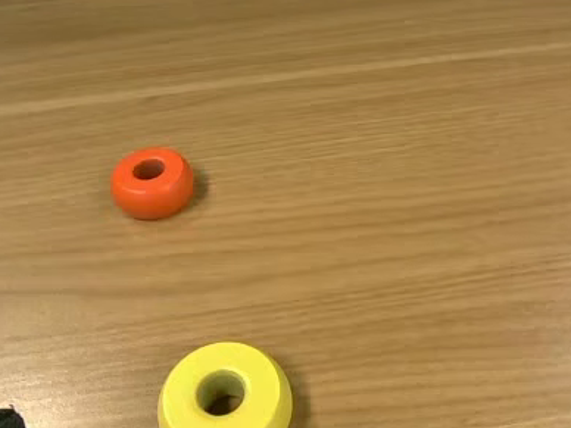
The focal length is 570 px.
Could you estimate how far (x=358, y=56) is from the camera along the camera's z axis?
0.418m

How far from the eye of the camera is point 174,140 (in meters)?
0.355

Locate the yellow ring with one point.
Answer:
(258,414)

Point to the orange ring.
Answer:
[171, 187]

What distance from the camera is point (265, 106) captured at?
1.238ft

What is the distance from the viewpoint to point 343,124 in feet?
1.175

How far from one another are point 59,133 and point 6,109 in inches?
2.17

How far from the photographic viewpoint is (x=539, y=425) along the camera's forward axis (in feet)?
0.685

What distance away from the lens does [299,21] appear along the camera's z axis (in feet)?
1.521

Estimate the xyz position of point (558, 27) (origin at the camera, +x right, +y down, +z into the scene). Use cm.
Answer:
(21.1, -14.4, 43.6)

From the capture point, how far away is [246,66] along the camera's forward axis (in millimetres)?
416

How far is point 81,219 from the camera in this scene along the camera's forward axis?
30.8 centimetres

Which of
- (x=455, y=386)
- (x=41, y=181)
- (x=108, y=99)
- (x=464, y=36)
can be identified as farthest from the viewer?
(x=464, y=36)

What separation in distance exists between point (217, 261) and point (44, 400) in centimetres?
9.7

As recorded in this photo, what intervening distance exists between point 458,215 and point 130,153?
195 mm

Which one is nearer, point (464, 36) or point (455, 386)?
point (455, 386)

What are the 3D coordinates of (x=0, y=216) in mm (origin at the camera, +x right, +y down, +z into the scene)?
(-155, 2, 314)

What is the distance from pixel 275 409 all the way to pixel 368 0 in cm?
38.9

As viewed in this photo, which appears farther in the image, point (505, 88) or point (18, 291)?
point (505, 88)
